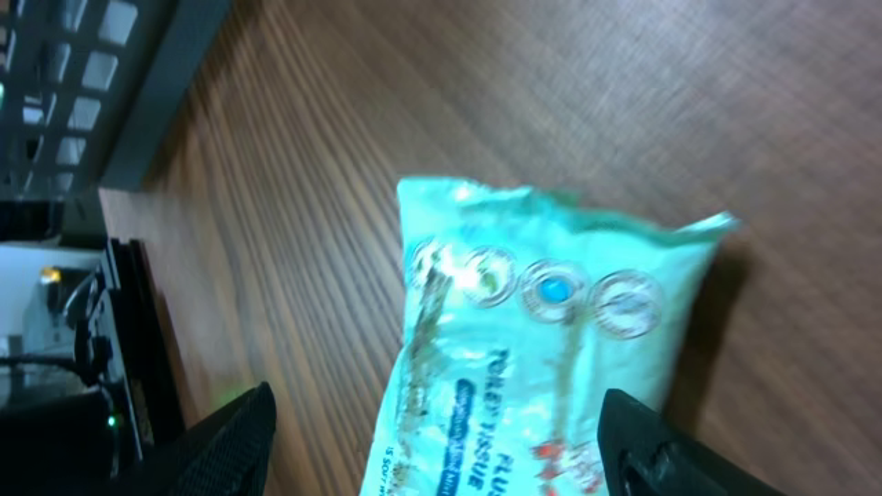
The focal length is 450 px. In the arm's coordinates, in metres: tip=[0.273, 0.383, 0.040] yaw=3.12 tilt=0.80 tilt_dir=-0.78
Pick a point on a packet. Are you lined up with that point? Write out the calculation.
Packet: pixel (551, 345)
Where the gripper would land if lowered vertically: (481, 394)
Error right in the picture ≈ 0.018 m
Error up in the picture ≈ 0.013 m
Picture right, in the arm's axes = (cos(yaw), sin(yaw)) = (cos(3.12), sin(3.12)) = (-1.000, 0.022)
Picture up, in the arm's axes = (-sin(yaw), cos(yaw)) = (-0.022, -1.000)
Move = error right × picture right + error up × picture up = 0.018 × (-1.000, 0.022) + 0.013 × (-0.022, -1.000) = (-0.018, -0.013) m
Target = tip + move = (0.273, 0.383) + (-0.018, -0.013) = (0.255, 0.370) m
Distance to move = √((-0.018)² + (-0.013)²) = 0.022 m
Lined up (within 0.02 m)? 0.022 ≥ 0.02, so no
